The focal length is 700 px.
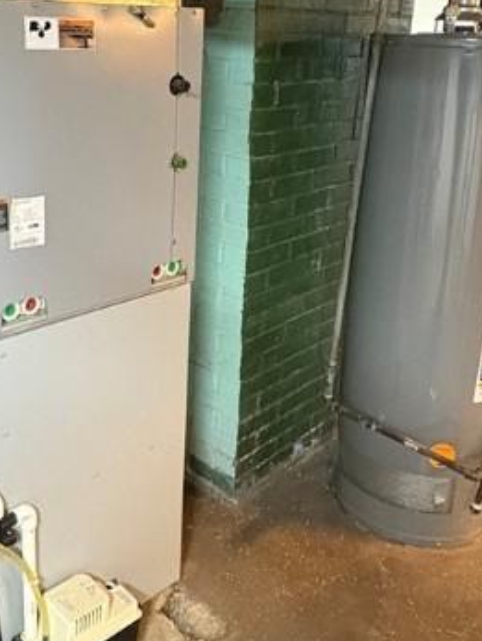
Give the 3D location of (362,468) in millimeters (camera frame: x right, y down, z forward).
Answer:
(397, 472, 2445)

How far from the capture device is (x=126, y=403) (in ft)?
5.73

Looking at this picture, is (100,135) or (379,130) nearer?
(100,135)

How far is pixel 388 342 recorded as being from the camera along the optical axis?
7.41ft

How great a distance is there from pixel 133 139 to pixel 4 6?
402 millimetres

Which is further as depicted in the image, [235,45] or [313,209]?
[313,209]

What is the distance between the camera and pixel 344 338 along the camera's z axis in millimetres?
2478

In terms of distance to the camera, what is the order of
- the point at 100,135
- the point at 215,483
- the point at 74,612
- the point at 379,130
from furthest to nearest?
the point at 215,483 > the point at 379,130 > the point at 74,612 > the point at 100,135

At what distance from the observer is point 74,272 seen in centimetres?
150

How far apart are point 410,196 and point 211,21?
0.79 meters

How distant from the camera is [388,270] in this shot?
2199mm

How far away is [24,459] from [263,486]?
1.21 metres

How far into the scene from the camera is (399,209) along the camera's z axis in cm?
211

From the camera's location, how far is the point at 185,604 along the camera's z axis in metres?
2.11

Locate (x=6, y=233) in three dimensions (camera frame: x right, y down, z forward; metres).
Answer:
(-0.47, -0.17, 1.34)

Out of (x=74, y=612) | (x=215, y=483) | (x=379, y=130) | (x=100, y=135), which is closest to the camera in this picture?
(x=100, y=135)

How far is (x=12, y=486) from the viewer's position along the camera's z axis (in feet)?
5.15

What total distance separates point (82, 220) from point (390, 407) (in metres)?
1.27

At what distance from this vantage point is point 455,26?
203cm

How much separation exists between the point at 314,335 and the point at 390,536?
0.70 metres

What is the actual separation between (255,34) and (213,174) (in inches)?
17.8

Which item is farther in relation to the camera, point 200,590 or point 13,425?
point 200,590

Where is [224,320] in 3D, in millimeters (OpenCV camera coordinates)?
(-59, -11, 2309)
